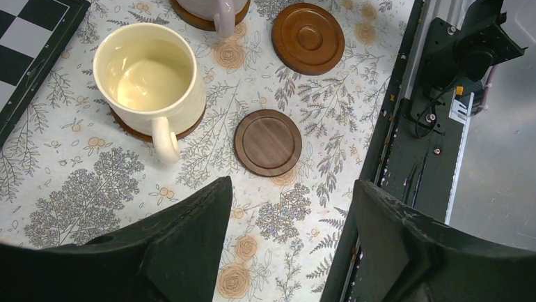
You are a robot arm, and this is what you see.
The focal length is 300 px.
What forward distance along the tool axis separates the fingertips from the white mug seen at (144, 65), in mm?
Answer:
around 218 mm
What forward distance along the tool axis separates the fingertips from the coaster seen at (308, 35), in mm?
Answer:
around 329 mm
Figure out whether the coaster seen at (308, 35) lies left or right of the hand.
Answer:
right
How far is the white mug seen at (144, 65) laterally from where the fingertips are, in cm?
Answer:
17.6 cm left
